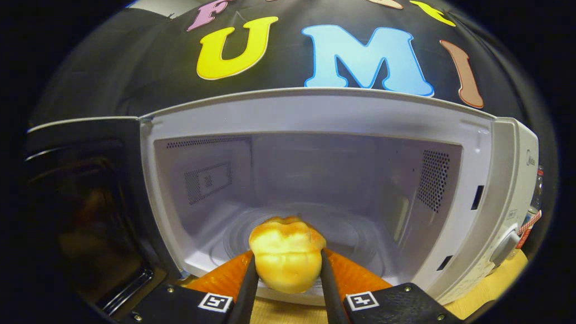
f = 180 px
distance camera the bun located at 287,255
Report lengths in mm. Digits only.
113

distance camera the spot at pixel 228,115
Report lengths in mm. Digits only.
121

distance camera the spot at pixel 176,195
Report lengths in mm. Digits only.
191

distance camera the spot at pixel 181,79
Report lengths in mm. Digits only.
531

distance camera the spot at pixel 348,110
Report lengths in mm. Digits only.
101

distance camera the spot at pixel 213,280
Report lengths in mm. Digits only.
81

